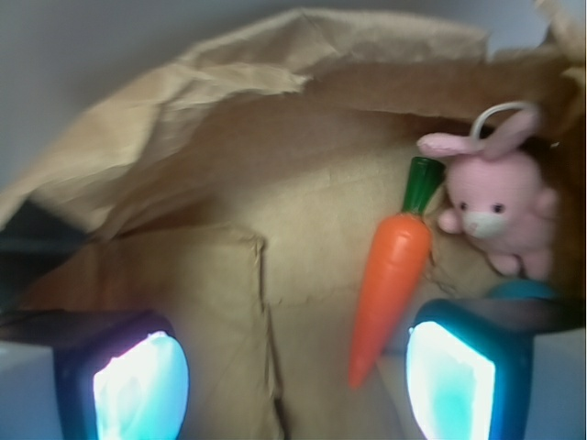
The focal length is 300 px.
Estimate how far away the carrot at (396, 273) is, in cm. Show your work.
Actual span ≈ 2.8 cm
Edge pixels: (366, 264), (418, 281)
Span in the image = sqrt((418 - 366)^2 + (281 - 264)^2) = 55 px
Depth = focal length * actual span / span in the image = 300 * 2.8 / 55 = 15.3 cm
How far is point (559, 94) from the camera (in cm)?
8.3
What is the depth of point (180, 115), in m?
0.095
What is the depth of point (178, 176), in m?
0.162
